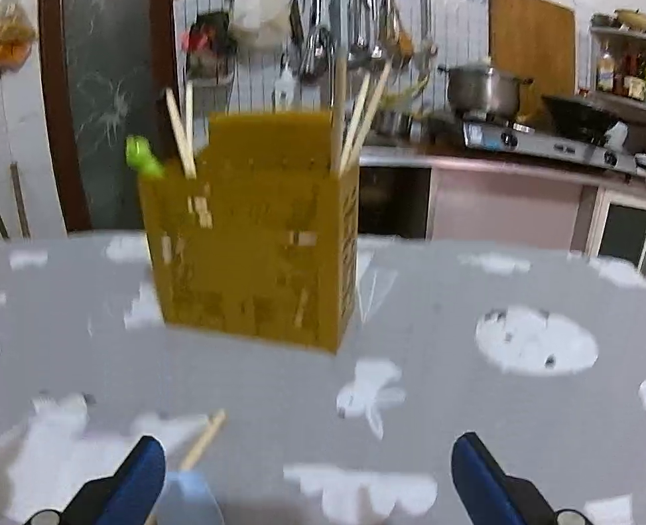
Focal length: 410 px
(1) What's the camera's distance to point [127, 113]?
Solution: Point [127, 113] sits about 1463 mm away.
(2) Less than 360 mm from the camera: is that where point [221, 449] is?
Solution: yes
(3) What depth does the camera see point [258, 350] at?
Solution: The camera is 291 mm from point [258, 350].
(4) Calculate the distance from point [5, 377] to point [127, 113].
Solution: It's about 1506 mm.
